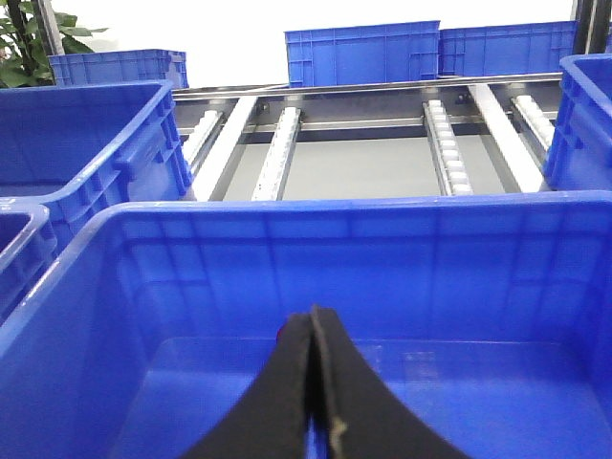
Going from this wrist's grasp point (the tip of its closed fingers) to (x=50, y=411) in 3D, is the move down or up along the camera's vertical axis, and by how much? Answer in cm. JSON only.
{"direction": "down", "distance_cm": 9.8}

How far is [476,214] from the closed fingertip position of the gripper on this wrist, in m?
0.288

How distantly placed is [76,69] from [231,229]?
1625 mm

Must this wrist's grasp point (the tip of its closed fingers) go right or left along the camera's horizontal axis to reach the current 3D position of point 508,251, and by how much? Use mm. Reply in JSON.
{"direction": "right", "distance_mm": 165}

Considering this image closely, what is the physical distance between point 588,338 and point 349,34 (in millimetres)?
1124

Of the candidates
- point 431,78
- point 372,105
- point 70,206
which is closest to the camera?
point 70,206

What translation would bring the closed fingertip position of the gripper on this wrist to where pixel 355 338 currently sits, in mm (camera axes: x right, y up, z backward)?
(49, -85, -348)

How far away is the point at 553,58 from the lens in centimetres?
160.5

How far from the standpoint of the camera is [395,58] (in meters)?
1.348

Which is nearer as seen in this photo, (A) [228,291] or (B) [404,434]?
(B) [404,434]

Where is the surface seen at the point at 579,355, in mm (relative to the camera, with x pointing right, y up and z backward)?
(245, -121, -422)

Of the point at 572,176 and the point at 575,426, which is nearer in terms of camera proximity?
the point at 575,426

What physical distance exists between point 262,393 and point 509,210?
33.3 centimetres

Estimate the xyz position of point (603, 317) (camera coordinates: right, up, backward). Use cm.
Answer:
(24.2, -8.0, -38.2)

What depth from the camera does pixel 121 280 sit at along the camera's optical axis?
0.416 meters

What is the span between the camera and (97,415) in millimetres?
375

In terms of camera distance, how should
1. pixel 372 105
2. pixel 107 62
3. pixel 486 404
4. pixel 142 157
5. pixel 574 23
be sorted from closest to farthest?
pixel 486 404
pixel 142 157
pixel 372 105
pixel 574 23
pixel 107 62

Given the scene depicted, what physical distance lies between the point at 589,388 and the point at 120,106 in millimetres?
674

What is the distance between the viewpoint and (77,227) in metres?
0.458

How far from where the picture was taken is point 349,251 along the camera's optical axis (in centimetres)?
40.1

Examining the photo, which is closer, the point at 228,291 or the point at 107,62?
the point at 228,291

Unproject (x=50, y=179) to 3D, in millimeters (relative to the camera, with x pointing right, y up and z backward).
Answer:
(-418, 65, -787)

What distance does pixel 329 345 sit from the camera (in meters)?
0.094

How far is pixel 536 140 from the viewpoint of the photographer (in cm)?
84.0

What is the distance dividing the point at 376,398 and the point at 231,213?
0.324 meters

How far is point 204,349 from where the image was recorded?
0.473m
